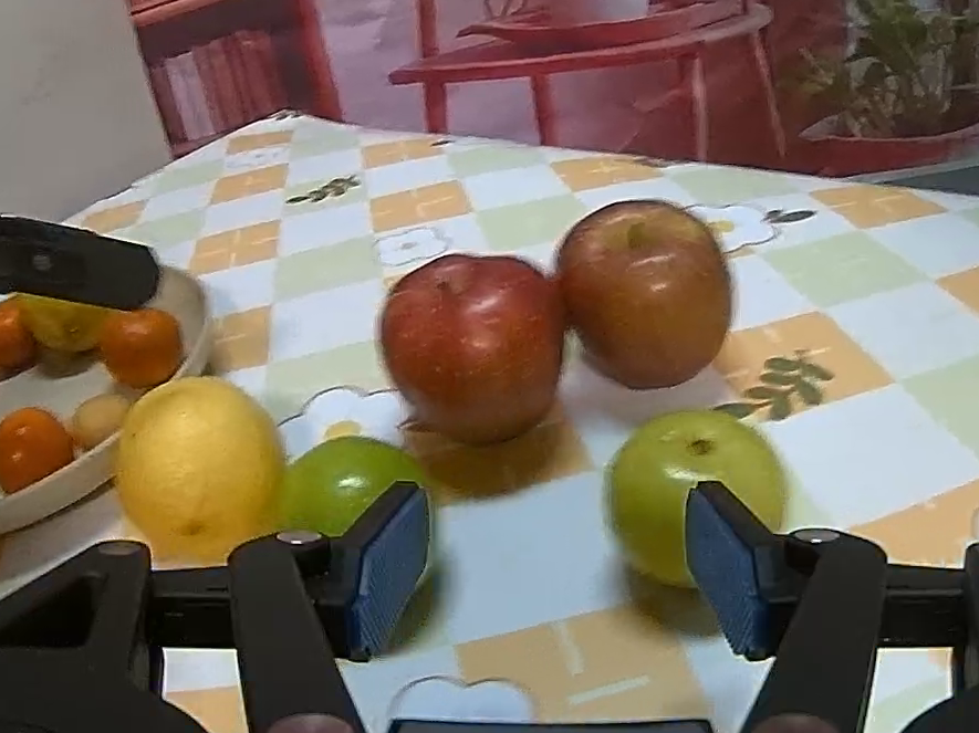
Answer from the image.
If the dark red apple seen at (x=467, y=327) were nudged slightly to the left from the camera's view, would the dark red apple seen at (x=467, y=327) and the green apple seen at (x=681, y=447) end up further apart or closer together?
=> further apart
In a NumPy image array indexed as img[row, col] with row 0 at the top, is the row index of the dark red apple seen at (x=467, y=327) larger than that of the green apple seen at (x=681, y=447)?
=> no
Which way could the green apple seen at (x=681, y=447) slide in the image and risk hitting the dark red apple seen at (x=467, y=327), left or right?
=> left
